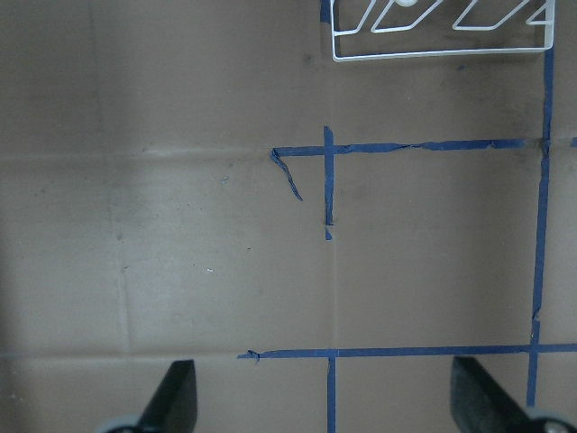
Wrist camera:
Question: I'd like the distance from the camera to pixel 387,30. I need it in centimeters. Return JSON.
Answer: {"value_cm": 44.0}

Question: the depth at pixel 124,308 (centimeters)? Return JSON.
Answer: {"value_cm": 49.8}

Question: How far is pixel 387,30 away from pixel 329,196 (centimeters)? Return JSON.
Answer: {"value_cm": 18.6}

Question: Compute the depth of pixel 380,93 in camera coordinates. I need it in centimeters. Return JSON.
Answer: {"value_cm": 45.4}

